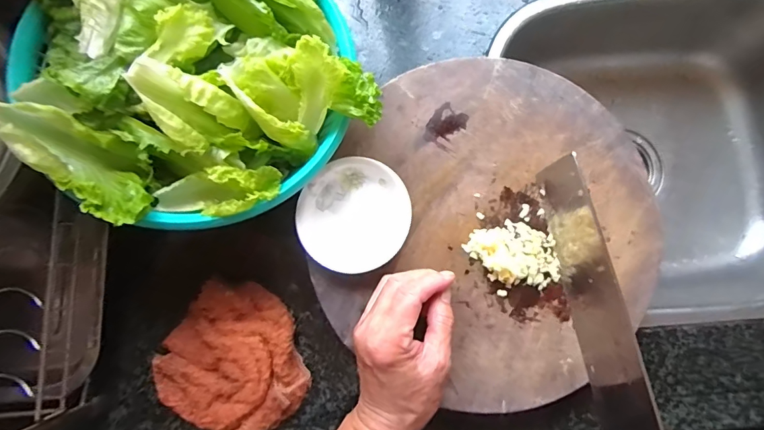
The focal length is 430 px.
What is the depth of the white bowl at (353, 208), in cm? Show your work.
Edges: (353, 156), (353, 274)
Physical span ≈ 10.3 cm
Span in pixels = 274 − 156 = 118 px
Depth = focal length × physical span ÷ span in pixels = 430 × 10.3 ÷ 118 = 37.5 cm
